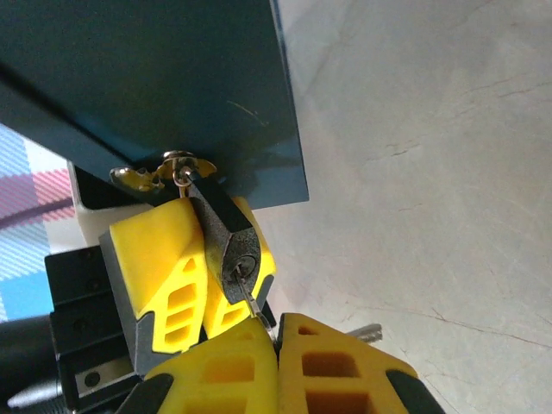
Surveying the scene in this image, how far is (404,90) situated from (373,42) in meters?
0.03

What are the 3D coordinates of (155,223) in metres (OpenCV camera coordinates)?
(-0.038, 0.005, 0.110)

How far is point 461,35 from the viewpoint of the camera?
0.12 m

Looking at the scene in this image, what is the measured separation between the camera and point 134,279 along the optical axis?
10.8 centimetres

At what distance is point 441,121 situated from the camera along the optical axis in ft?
0.45

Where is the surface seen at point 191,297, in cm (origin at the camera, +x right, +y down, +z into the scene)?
(-2.9, 3.2, 12.3)

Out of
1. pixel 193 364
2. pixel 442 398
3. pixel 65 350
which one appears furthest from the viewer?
pixel 442 398

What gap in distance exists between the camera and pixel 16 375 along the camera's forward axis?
0.603ft

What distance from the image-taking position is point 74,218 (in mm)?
621

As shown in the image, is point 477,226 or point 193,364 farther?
point 477,226

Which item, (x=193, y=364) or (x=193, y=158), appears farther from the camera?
(x=193, y=158)

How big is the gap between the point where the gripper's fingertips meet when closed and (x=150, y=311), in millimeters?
46

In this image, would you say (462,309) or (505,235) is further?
(462,309)

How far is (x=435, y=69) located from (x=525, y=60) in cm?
3.4

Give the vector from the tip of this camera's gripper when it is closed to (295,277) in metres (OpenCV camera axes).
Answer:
(0.019, 0.024, 0.197)

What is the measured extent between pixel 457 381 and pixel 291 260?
156mm

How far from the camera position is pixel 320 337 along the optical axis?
7.6 cm

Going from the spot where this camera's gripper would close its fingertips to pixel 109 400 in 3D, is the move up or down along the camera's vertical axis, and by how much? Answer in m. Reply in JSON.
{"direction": "down", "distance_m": 0.046}

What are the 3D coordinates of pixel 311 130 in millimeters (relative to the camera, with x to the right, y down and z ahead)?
(26, -52, 225)

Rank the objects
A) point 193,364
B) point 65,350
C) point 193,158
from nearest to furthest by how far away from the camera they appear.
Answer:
1. point 193,364
2. point 193,158
3. point 65,350

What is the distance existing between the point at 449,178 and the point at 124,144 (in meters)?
0.12

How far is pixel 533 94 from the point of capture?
0.11m

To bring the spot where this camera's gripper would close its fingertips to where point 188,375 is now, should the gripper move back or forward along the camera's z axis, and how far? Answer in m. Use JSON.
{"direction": "back", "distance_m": 0.030}

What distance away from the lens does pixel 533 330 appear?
12.1cm

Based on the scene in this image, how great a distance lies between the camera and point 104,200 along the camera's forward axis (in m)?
0.17

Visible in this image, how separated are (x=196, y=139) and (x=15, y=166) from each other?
0.62 m
